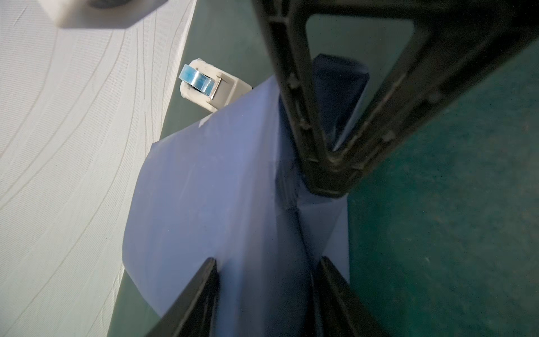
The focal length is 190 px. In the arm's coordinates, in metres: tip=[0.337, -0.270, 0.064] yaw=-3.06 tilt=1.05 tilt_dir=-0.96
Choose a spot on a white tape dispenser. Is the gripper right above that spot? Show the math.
White tape dispenser: at (210, 87)
Going straight down, the gripper lands at: (264, 271)
Gap right in the image ≈ -0.110 m
Gap up in the image ≈ 0.187 m
Image right, in the arm's axes = (cos(yaw), sin(yaw)) = (cos(-3.06), sin(-3.06)) = (-0.997, -0.082)
Image up, in the arm's axes = (-sin(yaw), cos(yaw)) = (0.082, -0.997)
Move = gap right × image right + gap up × image up = -0.110 × (-0.997, -0.082) + 0.187 × (0.082, -0.997) = (0.125, -0.177) m
Target = tip + move = (0.337, -0.270) + (0.125, -0.177) = (0.462, -0.447) m
Distance to move = √(0.125² + (-0.177)²) = 0.217 m
Lined up (within 0.02 m)? 0.217 ≥ 0.02, so no
